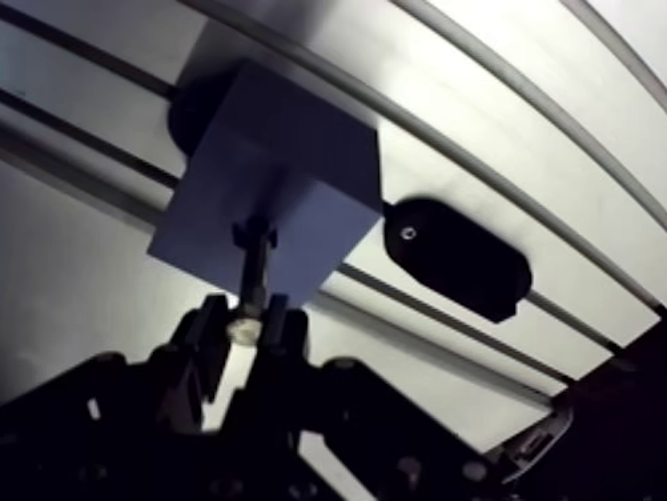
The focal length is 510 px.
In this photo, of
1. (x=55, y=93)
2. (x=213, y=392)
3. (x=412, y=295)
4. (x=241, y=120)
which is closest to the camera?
(x=213, y=392)

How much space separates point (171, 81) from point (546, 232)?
0.737 ft

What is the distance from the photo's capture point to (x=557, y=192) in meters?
0.27

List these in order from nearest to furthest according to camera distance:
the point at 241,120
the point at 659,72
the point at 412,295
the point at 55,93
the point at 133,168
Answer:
the point at 241,120
the point at 659,72
the point at 55,93
the point at 133,168
the point at 412,295

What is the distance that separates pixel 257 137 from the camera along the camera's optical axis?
0.18 metres

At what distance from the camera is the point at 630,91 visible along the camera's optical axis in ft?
0.73

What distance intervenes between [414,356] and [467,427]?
0.369 feet

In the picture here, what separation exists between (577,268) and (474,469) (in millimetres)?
249

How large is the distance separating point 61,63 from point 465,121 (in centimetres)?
21.1

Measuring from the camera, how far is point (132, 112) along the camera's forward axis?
0.807ft

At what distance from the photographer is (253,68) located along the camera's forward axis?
0.22 meters

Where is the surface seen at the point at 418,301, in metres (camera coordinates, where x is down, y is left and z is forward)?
(0.034, -0.056, 0.334)

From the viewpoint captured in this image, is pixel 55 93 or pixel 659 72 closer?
pixel 659 72

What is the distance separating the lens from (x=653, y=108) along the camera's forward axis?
0.23 m

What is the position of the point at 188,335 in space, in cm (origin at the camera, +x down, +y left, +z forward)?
(2.5, 4.4, 14.8)

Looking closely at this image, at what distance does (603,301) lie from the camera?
320mm

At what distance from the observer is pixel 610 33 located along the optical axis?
21.0 centimetres

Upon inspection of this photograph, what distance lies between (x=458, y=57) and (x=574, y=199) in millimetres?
110

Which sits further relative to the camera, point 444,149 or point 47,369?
point 47,369

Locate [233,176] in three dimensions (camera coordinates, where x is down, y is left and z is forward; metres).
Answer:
(-0.028, 0.037, 0.188)

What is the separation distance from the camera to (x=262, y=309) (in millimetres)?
170

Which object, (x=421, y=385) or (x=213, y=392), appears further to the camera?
(x=421, y=385)

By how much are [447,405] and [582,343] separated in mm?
117
